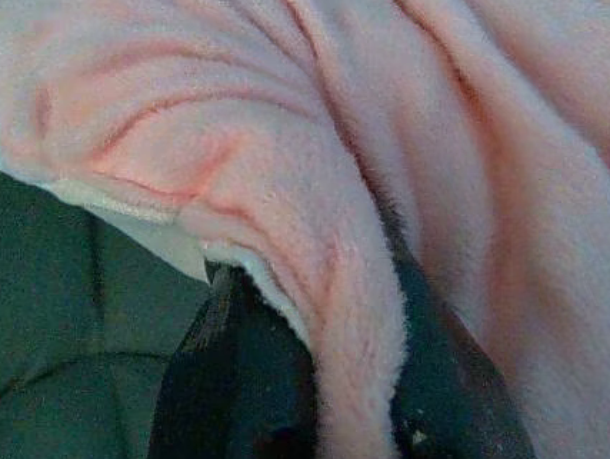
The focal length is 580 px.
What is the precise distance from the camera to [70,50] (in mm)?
101

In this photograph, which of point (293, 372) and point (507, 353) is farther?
point (507, 353)

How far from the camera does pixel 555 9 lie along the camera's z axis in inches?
4.37

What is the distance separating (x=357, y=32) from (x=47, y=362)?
1.247ft

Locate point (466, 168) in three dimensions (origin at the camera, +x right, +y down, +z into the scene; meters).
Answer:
(0.027, -0.010, 0.100)

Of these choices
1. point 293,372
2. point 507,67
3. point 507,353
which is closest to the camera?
point 293,372

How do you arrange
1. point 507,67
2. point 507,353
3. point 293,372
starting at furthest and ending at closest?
point 507,67 → point 507,353 → point 293,372

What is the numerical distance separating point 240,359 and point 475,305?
0.04 m

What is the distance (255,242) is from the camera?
6.6 centimetres

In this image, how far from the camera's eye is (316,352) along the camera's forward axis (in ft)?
0.21

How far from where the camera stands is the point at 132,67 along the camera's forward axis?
0.09m

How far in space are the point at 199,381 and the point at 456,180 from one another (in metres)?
0.06

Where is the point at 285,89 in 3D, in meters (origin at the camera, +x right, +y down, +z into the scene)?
(-0.003, -0.021, 0.088)

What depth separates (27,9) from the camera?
0.12m

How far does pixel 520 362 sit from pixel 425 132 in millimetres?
41

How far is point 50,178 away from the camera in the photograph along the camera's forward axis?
0.10 metres

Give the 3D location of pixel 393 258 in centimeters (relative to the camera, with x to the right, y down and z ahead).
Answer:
(1.0, 0.3, 6.6)

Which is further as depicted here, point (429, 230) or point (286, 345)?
point (429, 230)

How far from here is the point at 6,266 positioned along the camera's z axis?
431 millimetres

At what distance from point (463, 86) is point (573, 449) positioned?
6.2 cm

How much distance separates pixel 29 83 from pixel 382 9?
69mm

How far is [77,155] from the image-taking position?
0.09m

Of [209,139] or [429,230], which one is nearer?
[209,139]
